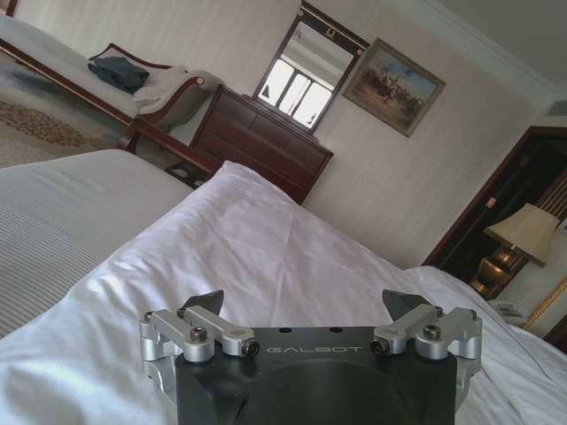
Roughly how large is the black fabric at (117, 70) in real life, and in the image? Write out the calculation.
Real size ≈ 44.2 cm
Endpoints: (93, 59), (143, 83)
Size in pixels = √((143 − 93)² + (83 − 59)²) = 55 px
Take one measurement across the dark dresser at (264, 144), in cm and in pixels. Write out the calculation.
Real size ≈ 113.3 cm
Endpoints: (205, 114), (319, 173)
Size in pixels = √((319 − 205)² + (173 − 114)²) = 128 px
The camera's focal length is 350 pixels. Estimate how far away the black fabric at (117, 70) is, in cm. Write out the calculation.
Distance from the camera = focal length × real size ÷ size in pixels = 350 × 44.2 ÷ 55 = 281.3 cm
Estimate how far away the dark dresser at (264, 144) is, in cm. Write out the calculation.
Distance from the camera = focal length × real size ÷ size in pixels = 350 × 113.3 ÷ 128 = 309.8 cm
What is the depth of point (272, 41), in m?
3.308
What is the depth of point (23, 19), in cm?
329.6
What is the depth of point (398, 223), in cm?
375.9
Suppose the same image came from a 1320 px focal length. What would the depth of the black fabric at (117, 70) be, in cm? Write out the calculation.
Distance from the camera = focal length × real size ÷ size in pixels = 1320 × 44.2 ÷ 55 = 1060.8 cm
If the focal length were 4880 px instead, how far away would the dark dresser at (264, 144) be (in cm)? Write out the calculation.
Distance from the camera = focal length × real size ÷ size in pixels = 4880 × 113.3 ÷ 128 = 4319.6 cm
